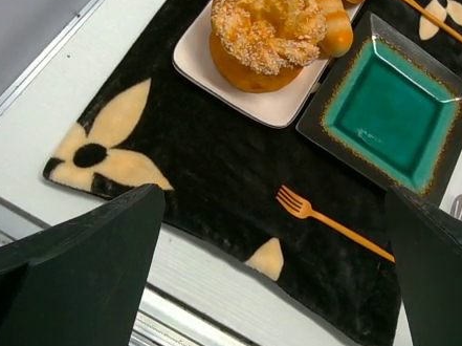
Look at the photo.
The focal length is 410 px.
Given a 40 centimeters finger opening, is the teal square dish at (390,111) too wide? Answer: nope
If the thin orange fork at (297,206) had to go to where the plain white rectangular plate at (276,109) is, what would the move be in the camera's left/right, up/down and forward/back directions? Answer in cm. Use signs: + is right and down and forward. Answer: [-2, -11, +1]
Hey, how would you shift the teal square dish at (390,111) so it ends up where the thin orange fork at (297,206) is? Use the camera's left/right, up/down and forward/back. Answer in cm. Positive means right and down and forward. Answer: [-12, +11, -7]
